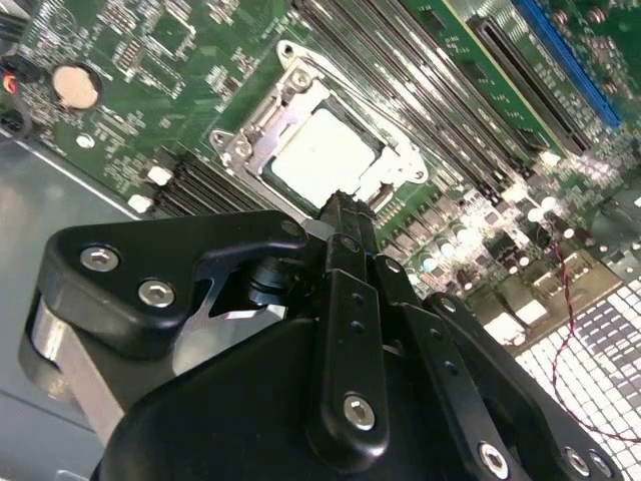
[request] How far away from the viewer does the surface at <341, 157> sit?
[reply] 20.5 cm
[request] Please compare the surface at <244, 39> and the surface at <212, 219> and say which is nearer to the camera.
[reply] the surface at <212, 219>
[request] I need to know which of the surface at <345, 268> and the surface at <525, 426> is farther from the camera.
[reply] the surface at <345, 268>
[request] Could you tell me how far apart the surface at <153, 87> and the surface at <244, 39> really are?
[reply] 5.1 cm
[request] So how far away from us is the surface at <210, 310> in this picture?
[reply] 9.9 cm
